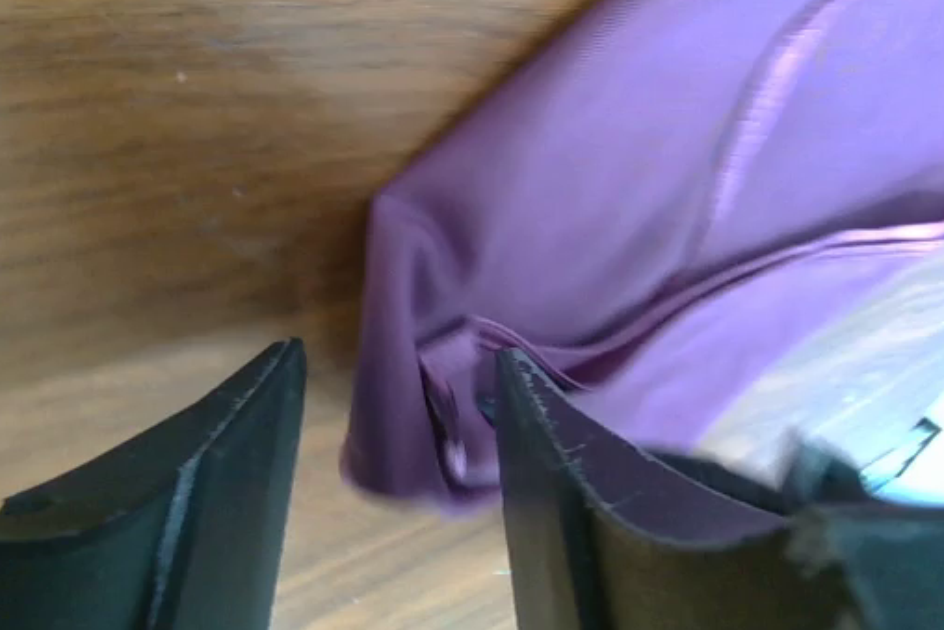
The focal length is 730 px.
How far forward until the jaws are level with the soft plum-purple cloth napkin seen at (766,125)? Use cm.
Answer: about 8.0 cm
Say whether the soft plum-purple cloth napkin seen at (766,125) is left of the gripper.
Answer: no
